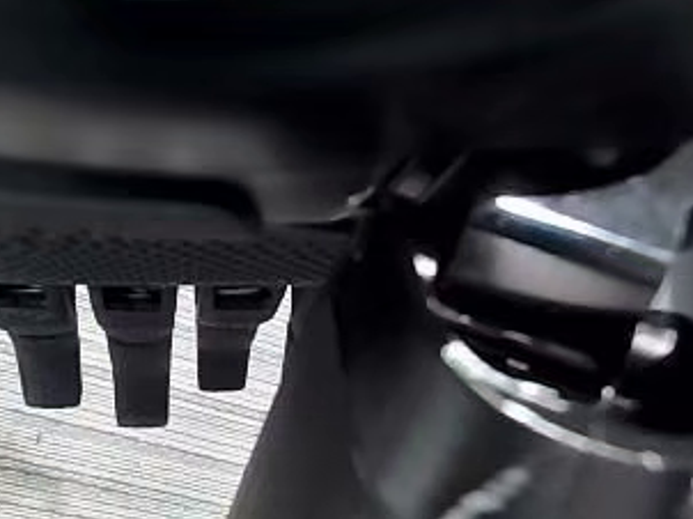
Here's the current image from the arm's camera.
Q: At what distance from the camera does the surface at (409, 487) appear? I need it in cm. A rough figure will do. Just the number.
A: 7
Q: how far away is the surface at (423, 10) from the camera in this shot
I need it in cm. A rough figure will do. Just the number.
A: 5
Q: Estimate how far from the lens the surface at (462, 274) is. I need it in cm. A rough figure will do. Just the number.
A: 8
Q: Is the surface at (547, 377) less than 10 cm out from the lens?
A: yep
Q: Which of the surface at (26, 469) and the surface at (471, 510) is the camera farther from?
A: surface at (26, 469)
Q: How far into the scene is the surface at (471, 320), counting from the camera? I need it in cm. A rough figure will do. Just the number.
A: 8
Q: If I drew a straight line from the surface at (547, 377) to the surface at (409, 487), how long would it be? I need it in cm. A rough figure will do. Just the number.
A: 2
